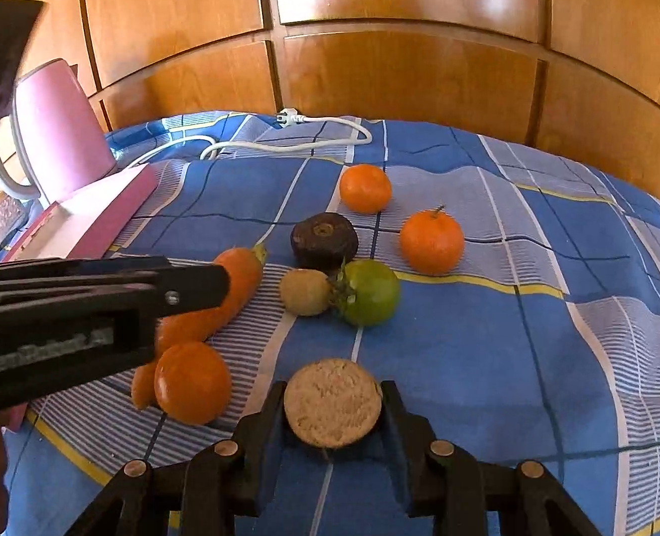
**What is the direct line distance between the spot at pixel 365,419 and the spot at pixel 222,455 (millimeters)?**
46

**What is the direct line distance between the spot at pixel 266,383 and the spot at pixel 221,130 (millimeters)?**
410

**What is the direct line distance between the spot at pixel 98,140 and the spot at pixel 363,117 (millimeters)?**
395

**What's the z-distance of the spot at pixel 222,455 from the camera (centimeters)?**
6.6

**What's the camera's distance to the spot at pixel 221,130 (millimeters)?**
411

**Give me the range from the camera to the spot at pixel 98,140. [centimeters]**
33.3

